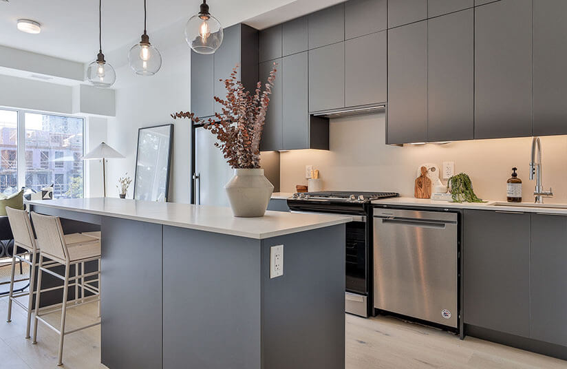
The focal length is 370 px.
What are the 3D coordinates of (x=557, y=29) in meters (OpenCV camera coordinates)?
(1.84, -1.04, 2.46)

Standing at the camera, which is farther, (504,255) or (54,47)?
(54,47)

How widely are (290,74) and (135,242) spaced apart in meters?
2.55

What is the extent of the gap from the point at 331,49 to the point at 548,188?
7.25 ft

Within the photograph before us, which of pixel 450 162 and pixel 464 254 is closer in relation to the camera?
pixel 464 254

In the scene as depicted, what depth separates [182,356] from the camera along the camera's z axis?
5.87 ft

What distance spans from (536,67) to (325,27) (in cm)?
189

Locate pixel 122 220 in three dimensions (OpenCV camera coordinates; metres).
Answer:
(-0.95, 0.21, 2.17)

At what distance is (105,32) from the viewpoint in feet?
15.8

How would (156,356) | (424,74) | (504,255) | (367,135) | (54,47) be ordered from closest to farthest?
(156,356) < (504,255) < (424,74) < (367,135) < (54,47)

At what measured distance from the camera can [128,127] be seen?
21.7ft

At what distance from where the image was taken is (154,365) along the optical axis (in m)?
1.94

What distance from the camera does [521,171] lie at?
2.90 metres

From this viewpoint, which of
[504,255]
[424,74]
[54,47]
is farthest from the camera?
[54,47]

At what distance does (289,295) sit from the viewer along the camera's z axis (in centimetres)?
162

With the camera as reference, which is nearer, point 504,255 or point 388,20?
point 504,255

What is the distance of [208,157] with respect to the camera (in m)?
4.37

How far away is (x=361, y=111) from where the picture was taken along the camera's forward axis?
3.60 meters

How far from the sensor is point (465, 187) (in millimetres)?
2912

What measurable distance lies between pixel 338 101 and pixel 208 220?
2.22 metres

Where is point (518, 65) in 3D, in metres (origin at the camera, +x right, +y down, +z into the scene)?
(1.67, -0.85, 2.61)

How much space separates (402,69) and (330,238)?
6.42 ft

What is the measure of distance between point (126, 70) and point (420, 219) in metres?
4.89
